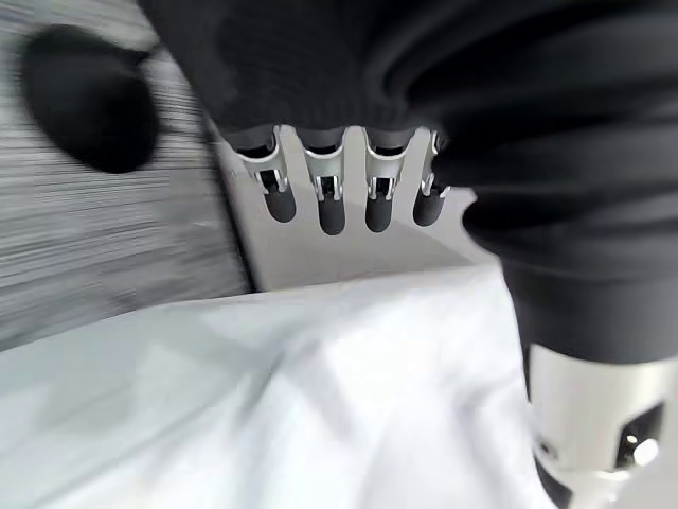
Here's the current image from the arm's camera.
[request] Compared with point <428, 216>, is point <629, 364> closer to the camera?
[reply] yep
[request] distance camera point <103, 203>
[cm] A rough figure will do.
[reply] About 74 centimeters.
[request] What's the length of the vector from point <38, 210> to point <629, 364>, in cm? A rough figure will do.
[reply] My estimate is 90 centimeters.
